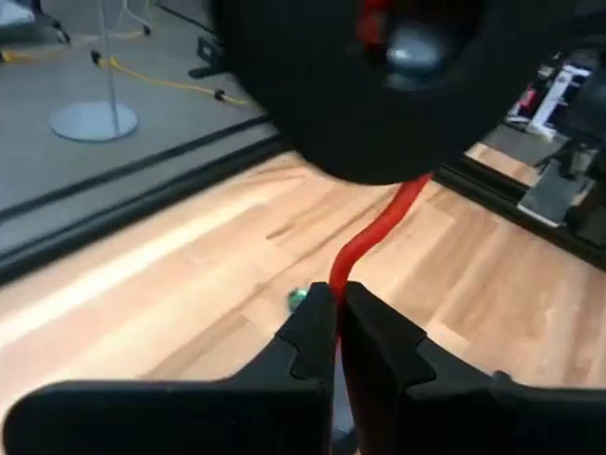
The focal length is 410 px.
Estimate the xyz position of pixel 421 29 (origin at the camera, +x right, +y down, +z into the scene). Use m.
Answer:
(0.021, -0.036, 0.075)

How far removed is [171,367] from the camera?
29.8 cm

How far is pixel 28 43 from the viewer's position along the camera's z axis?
261.8cm

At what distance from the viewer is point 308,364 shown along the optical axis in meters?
0.06

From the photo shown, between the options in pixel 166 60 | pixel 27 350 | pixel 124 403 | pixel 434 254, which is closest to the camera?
pixel 124 403

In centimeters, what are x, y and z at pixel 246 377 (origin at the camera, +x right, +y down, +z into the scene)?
(-0.8, 2.1, 5.8)

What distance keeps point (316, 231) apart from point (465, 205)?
22.1 cm

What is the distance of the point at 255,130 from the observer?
89.68 inches

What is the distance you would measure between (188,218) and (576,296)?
1.382 feet

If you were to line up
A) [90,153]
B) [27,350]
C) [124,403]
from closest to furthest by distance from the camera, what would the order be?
1. [124,403]
2. [27,350]
3. [90,153]

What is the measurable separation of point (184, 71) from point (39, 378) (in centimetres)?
277.0

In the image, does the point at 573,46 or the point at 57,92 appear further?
the point at 57,92

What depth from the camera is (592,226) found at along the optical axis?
0.48m

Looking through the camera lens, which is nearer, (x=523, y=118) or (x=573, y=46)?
(x=573, y=46)

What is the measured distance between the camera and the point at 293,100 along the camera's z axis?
7.4cm

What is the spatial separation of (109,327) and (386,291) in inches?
9.79

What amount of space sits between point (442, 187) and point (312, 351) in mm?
535

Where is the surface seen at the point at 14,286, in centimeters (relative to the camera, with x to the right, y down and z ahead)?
(-23.7, 4.8, 32.3)

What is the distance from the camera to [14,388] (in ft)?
0.87

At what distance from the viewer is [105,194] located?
5.375 ft

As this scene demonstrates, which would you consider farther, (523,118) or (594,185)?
(523,118)

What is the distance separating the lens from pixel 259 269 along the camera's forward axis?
0.39 metres

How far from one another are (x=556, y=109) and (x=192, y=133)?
8.302ft
